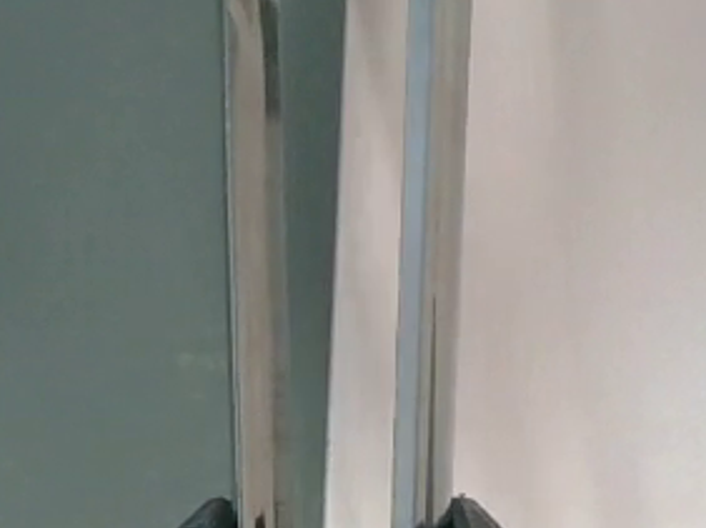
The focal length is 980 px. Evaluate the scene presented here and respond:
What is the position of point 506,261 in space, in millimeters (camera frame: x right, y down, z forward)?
(29, 0, 188)

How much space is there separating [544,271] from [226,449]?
0.076 m

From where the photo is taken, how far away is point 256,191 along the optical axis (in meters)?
0.200

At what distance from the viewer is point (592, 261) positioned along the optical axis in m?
0.187

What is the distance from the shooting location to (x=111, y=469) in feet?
0.686

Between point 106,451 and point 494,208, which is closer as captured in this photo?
point 494,208

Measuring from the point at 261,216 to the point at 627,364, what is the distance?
7.8 cm

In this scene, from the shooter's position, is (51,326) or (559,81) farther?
(51,326)

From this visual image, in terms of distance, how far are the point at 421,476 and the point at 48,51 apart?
0.367 feet

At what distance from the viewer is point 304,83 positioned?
19.7 cm

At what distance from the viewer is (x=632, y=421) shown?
18.9 cm

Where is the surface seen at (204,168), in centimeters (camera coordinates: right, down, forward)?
(-3.0, -1.9, 20.1)

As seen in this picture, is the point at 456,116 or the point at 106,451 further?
the point at 106,451

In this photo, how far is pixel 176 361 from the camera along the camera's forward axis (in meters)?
0.206

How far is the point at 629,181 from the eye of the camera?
0.184m

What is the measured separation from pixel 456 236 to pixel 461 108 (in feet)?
0.077

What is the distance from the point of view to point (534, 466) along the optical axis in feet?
0.630

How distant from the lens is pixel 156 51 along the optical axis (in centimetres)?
19.9

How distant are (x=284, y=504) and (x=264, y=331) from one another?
37 millimetres

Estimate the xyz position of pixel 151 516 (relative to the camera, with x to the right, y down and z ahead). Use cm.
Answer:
(-4.4, 5.5, 21.0)

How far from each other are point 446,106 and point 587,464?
0.244ft
